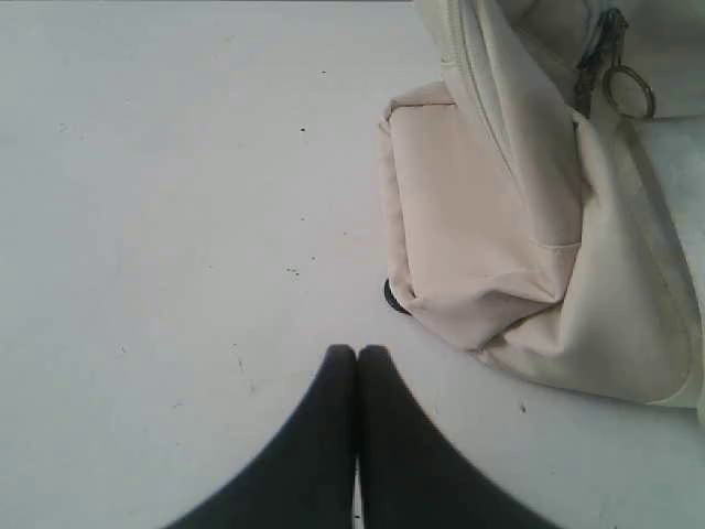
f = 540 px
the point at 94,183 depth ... 40.1 cm
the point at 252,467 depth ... 7.2 cm
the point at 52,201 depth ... 38.6 cm
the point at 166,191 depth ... 39.5 cm
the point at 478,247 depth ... 34.6 cm
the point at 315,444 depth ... 7.8 cm
